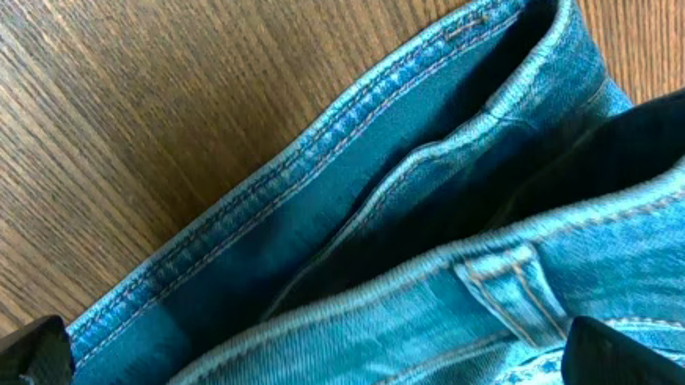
Give the depth of the spot at (635, 44) relative to the camera. Give it in metres. Round it.
0.15
Give the depth of the spot at (195, 338) relative to the camera. Give it in metres. Round it.
0.14
Give the depth of the spot at (424, 216) relative to the camera. Give it in metres. Round it.
0.13
Give the depth of the spot at (439, 274) relative to the camera. Give it in metres. Round it.
0.10
Give the depth of the spot at (277, 275) relative to the camera. Give it in metres. Round it.
0.14
Give the depth of the spot at (299, 156) relative to the camera. Give it in metres. Round it.
0.13
distance from camera to the spot at (490, 71), in metres? Round it.
0.13
